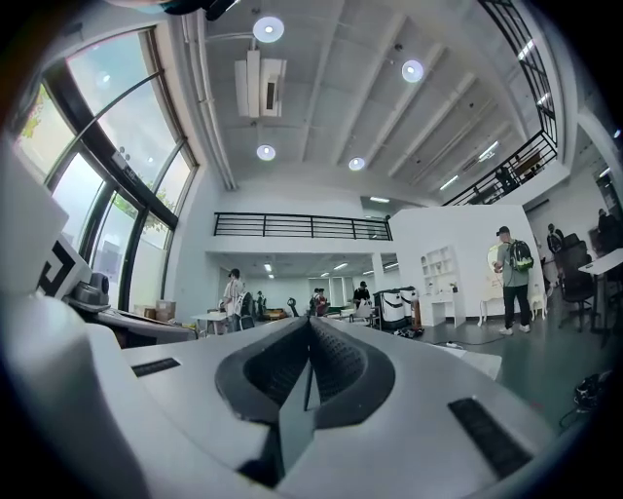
How far off is pixel [411, 325] from whoever took this picture, in m? No need to be exact. Answer in a sentence.
The camera is 3.2 m from pixel [411, 325].
what is distance between pixel [360, 115] and pixel [346, 161]
(in m) No need to be exact. Tell me briefly.
roughly 1.9 m
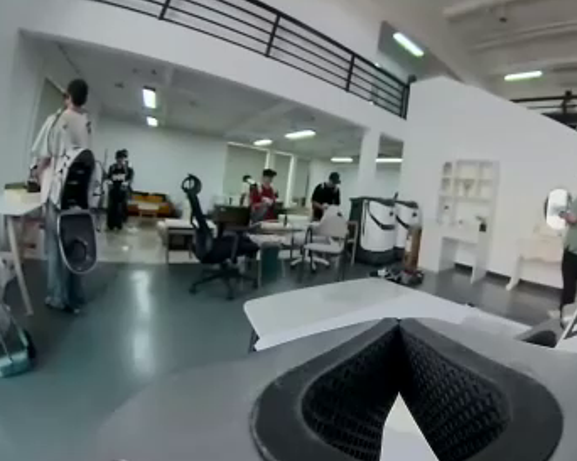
How far off is pixel [328, 304] from whoever took this picture, in m? No need to be exact. Answer in a sentence.
The camera is 0.9 m from pixel [328, 304].
what is distance between pixel [328, 304] and pixel [204, 26]
(in m) No need to be exact. Tell me briefly.
roughly 3.7 m
